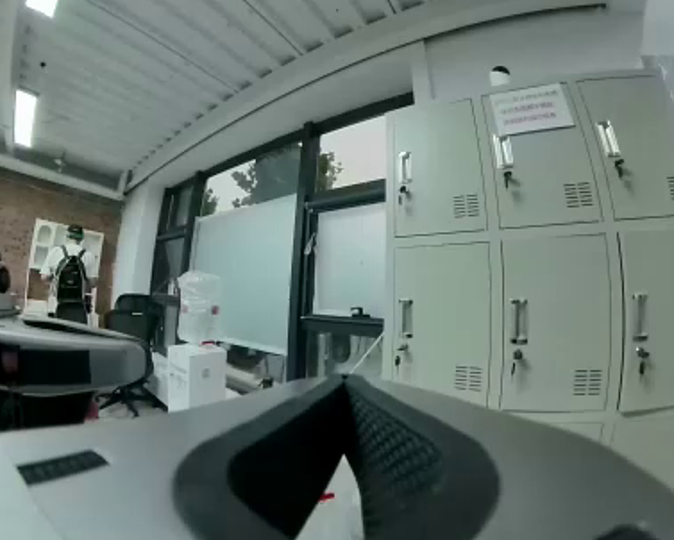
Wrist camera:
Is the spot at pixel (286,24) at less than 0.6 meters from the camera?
No.

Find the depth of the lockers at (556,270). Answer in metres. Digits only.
0.53

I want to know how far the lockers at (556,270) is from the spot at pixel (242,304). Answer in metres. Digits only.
2.24

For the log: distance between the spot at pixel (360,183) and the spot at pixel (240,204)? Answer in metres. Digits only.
1.36

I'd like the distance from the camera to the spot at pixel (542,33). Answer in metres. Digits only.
0.88

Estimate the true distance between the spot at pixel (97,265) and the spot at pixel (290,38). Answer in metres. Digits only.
4.15

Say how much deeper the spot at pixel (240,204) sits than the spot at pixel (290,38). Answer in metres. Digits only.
1.03

